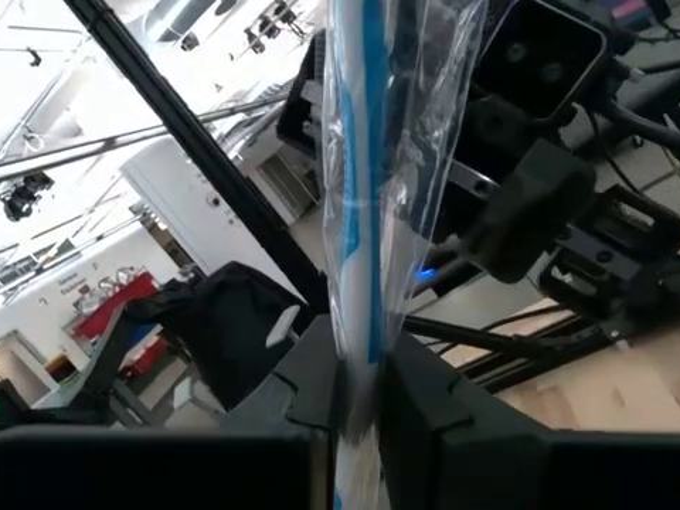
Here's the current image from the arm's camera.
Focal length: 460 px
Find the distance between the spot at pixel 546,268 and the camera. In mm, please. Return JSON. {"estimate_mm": 223}
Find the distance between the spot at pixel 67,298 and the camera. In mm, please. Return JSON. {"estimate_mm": 4736}
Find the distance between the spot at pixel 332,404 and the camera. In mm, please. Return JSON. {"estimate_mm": 65}
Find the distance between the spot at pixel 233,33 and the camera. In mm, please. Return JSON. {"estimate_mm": 4505}
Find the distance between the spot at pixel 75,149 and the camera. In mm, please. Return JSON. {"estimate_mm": 3314}
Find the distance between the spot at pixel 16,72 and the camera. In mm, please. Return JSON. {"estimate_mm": 3158}
